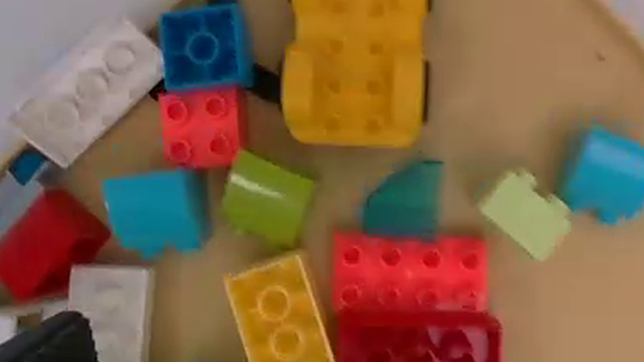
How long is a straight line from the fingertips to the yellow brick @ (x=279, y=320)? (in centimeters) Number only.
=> 18.3
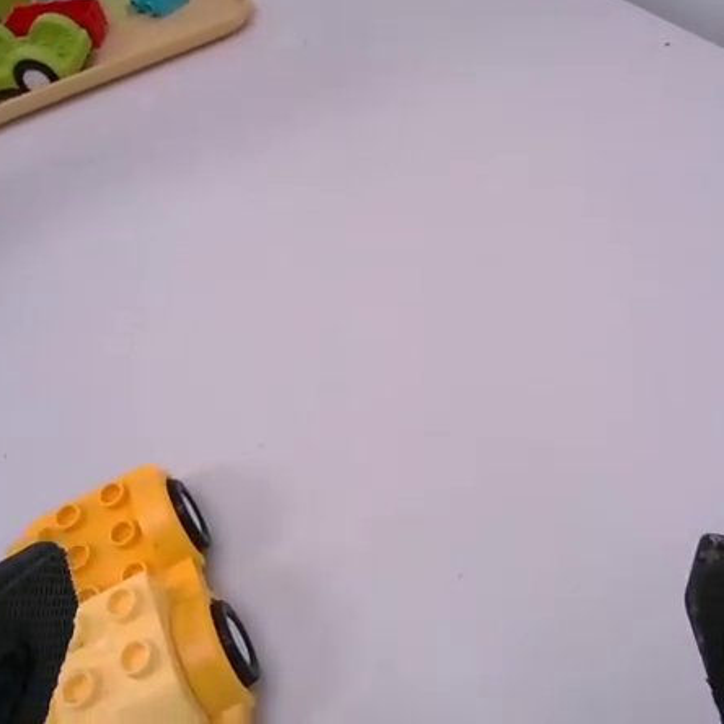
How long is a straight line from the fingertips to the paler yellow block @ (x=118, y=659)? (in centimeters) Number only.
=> 11.6
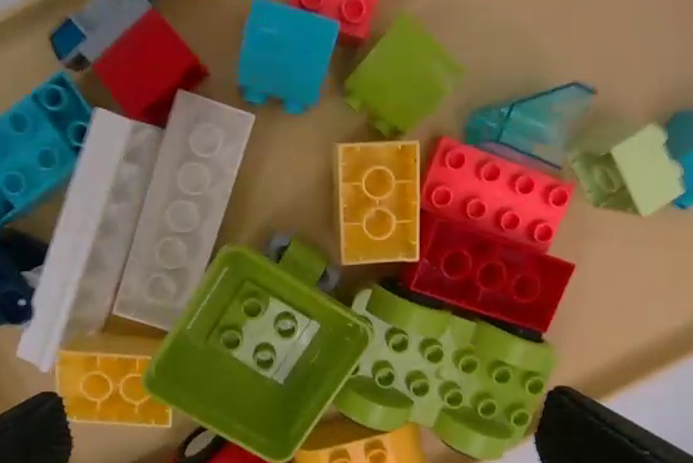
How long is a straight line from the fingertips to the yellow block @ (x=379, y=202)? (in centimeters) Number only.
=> 11.6
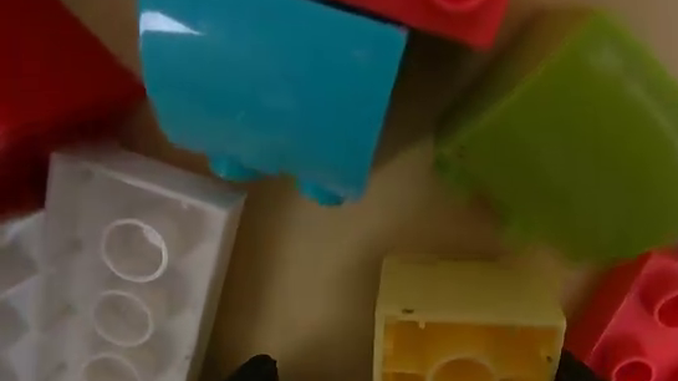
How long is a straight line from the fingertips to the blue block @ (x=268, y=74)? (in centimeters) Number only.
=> 6.4
